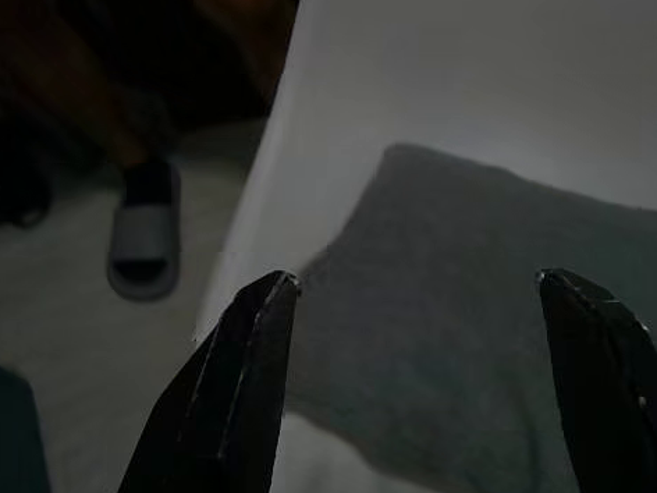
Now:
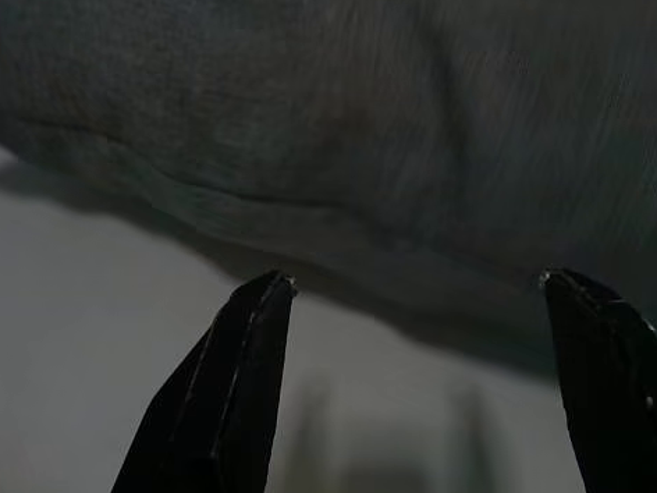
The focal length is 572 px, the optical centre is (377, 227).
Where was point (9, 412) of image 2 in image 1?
hidden
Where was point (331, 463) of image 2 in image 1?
out of view
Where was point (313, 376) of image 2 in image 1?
[405, 490]
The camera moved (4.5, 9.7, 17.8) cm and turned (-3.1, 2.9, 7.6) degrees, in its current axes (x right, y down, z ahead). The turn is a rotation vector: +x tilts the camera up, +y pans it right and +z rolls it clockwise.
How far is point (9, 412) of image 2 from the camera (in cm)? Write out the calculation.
Same point in image 1: hidden, so can't triangulate
Depth by eye ≈ 20.5 cm
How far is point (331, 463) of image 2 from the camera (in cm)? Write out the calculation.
Same point in image 1: out of view, so can't triangulate
Depth by eye ≈ 20.3 cm
